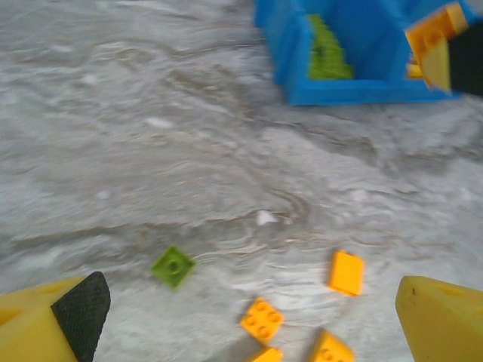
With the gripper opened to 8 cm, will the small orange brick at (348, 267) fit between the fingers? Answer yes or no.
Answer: Yes.
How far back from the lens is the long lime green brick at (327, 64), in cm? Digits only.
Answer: 44.3
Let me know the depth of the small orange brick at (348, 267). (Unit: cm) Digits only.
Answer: 31.6
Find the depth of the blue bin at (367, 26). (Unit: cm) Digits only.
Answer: 43.6
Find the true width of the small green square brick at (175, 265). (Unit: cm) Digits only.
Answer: 3.1
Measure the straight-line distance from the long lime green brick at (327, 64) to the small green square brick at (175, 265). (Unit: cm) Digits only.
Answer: 35.9
